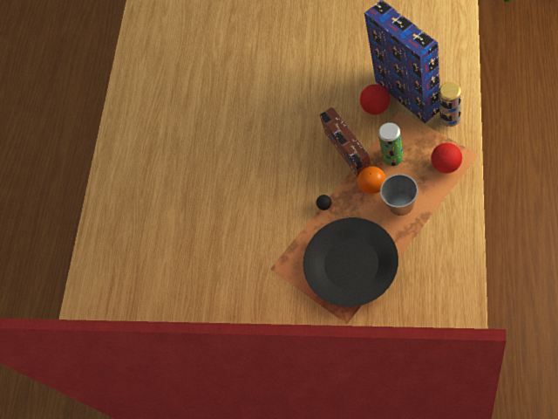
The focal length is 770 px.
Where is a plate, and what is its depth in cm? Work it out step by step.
Pixel: (350, 262)
Edge pixels: (308, 283), (392, 241)
Size in the image = √((392 − 308)² + (283 − 241)²) = 94 px
Physical size ≈ 22.9 cm
Depth = focal length × physical size / size in the image = 770 × 22.9 / 94 = 187.6 cm
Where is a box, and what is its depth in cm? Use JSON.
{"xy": [404, 60], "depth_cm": 185.6}
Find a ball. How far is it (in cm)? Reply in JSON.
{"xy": [323, 202], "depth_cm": 194.2}
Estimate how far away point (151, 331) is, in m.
1.407
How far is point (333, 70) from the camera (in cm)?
215.7
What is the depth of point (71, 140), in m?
3.184
